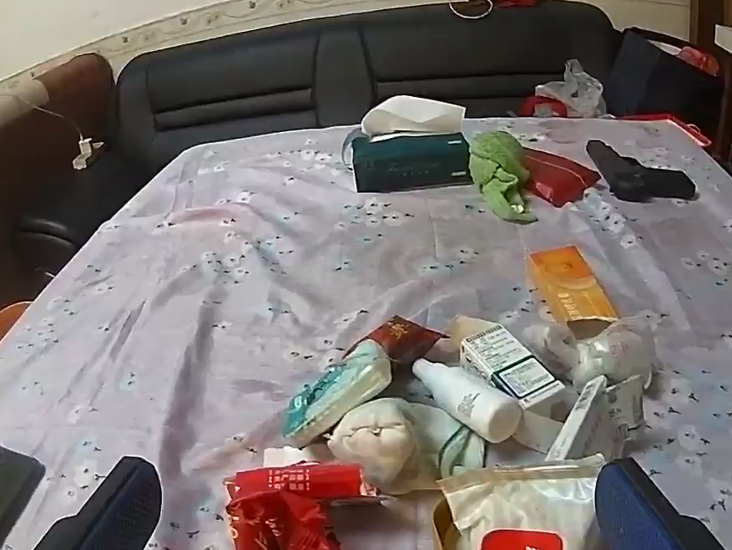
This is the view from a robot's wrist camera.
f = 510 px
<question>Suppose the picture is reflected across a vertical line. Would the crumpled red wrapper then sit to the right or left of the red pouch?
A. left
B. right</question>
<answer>B.</answer>
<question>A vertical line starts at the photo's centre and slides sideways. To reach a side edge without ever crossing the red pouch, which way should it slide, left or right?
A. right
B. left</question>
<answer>B.</answer>
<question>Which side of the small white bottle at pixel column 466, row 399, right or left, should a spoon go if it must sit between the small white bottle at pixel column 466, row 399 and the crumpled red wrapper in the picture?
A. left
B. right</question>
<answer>A.</answer>
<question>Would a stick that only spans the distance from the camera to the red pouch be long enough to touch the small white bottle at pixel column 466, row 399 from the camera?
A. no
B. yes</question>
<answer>B.</answer>
